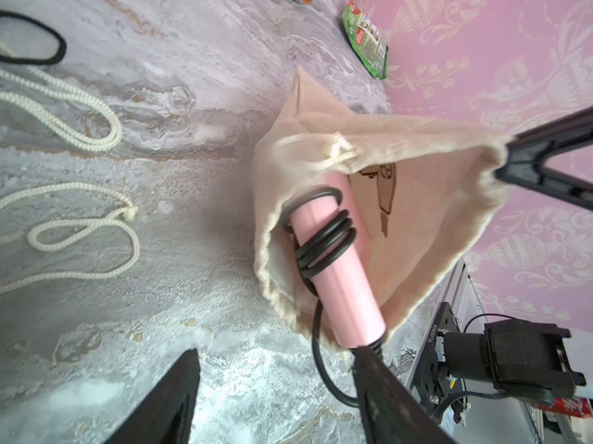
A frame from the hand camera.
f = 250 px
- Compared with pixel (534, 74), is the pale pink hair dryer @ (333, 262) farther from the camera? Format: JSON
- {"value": false}
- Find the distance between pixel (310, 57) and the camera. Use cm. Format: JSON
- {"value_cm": 38.9}
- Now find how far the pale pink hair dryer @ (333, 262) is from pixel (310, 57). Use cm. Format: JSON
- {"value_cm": 36.1}
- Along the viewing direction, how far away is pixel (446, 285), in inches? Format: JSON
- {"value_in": 21.6}
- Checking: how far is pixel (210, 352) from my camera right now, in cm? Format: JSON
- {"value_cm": 18.3}
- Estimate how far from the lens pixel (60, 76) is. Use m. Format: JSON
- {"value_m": 0.155}
